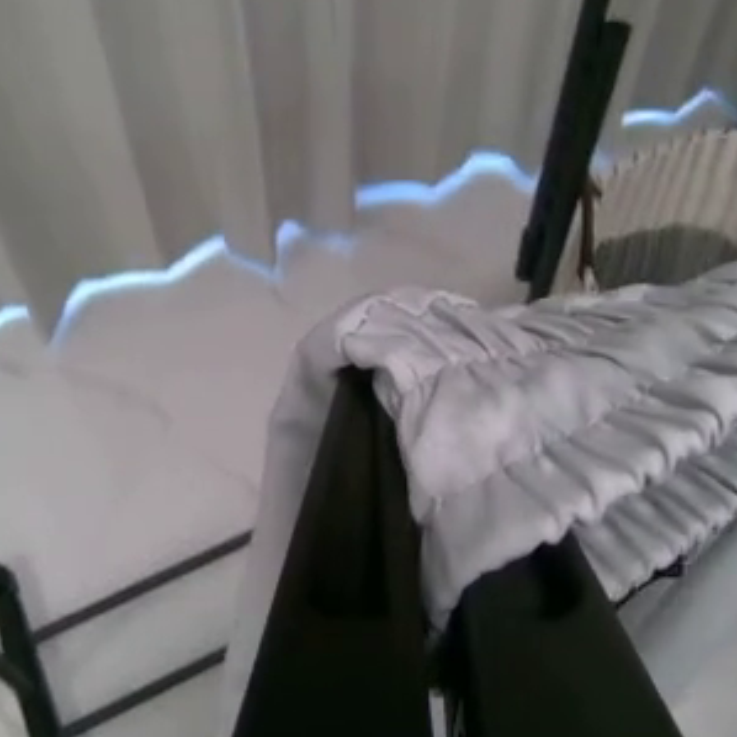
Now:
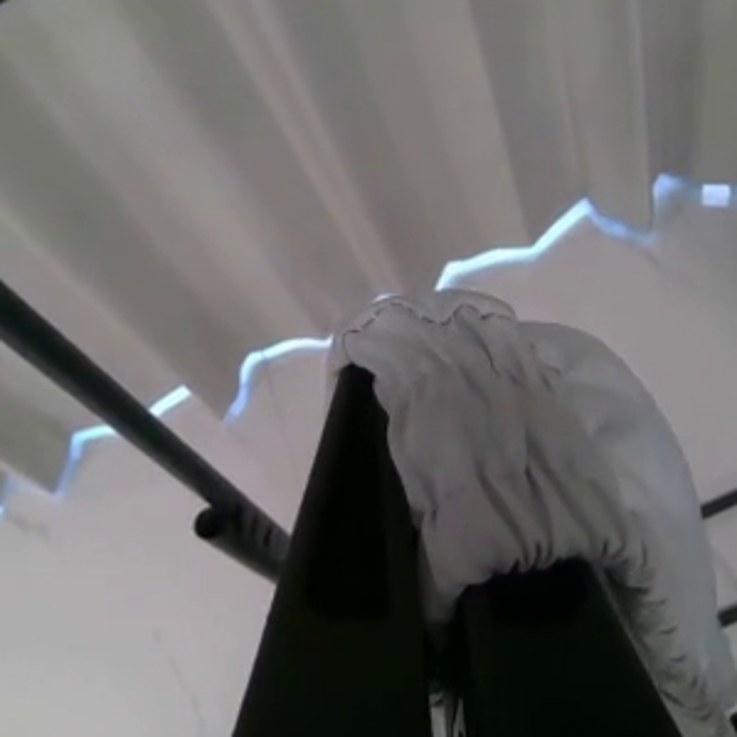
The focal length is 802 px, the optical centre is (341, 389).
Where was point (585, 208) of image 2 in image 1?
[219, 242]
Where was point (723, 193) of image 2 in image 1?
[337, 243]
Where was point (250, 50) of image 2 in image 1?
out of view
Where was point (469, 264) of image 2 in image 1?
[104, 284]
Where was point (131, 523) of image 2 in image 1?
out of view
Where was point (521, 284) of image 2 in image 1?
[153, 308]
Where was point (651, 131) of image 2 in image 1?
[270, 170]
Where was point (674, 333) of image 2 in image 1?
[289, 357]
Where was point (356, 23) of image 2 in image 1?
out of view
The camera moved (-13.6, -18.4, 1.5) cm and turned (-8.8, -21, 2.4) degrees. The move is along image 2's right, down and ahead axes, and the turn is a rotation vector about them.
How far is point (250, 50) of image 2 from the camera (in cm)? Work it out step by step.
In image 1: out of view, so can't triangulate
Depth ~ 100.8 cm
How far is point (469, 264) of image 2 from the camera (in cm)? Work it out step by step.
In image 1: (104, 284)
Lens distortion: small
Corrected for the turn = (104, 284) rotated by (8.8, 21, -2.4) degrees = (396, 165)
Shift in y = 165 - 264 = -99 px
Pixels from centre = 165 - 389 = -224 px
Depth = (focal length * move down - pixels from centre * move ahead) / shift = (802 * (-18.4) - (-224) * 1.5) / (-99) = (-14756.8 - (-336)) / (-99) = -14420.8 / (-99) = 145.7 cm
